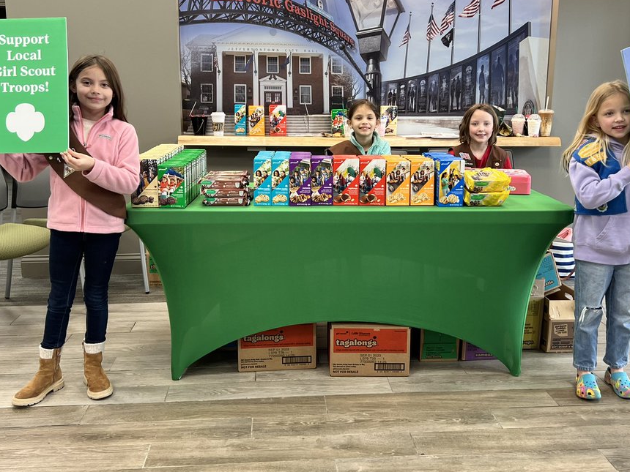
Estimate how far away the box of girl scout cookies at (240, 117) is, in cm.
439.8
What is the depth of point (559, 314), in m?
3.098
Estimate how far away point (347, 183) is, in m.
2.529
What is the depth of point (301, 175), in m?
2.518
